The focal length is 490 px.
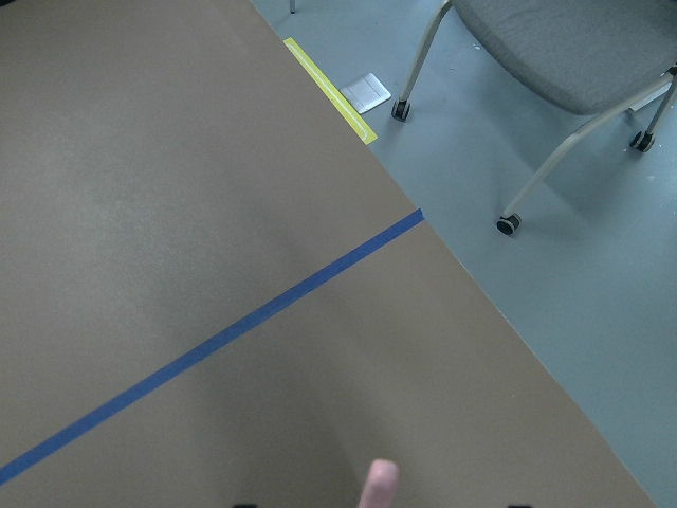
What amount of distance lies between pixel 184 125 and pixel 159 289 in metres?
0.148

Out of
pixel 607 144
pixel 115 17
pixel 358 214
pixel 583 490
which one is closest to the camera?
pixel 583 490

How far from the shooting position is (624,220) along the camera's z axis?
1.306 m

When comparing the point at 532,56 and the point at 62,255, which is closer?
the point at 62,255

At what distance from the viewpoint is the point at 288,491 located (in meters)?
0.318

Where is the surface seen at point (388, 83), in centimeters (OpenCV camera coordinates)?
(14.8, -51.2, 147.9)

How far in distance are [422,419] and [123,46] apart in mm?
419

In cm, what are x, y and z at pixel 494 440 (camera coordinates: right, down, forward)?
(10.4, 12.7, 32.9)

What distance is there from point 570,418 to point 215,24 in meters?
0.450

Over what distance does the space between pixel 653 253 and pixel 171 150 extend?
1.290 metres

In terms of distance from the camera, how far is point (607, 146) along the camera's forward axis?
1394 mm

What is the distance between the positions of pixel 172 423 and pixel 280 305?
0.109m

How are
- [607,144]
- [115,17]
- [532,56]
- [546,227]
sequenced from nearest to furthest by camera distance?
1. [115,17]
2. [532,56]
3. [546,227]
4. [607,144]

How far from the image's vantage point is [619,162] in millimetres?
1374

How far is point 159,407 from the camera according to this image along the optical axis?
0.337 metres

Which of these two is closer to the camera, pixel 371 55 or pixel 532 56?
pixel 532 56

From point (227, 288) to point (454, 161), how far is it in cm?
111.9

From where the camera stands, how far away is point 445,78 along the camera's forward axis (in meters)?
1.483

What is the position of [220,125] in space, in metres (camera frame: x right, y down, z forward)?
(-0.103, -0.110, 0.423)

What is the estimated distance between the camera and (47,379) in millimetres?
344

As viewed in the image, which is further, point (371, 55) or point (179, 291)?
point (371, 55)

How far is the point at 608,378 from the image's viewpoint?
115.2 cm

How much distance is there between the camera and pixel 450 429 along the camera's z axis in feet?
1.088
